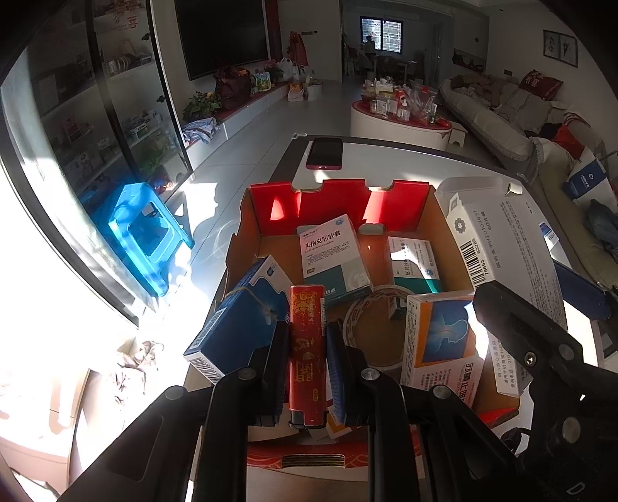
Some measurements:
Looking at this photo, what's the depth of the spot at (469, 386)? Roughly 14.7 centimeters
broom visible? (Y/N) N
Is there a narrow red lighter in this image? (Y/N) Y
Does the photo show a red phone? (Y/N) Y
Can you see a blue stool? (Y/N) Y
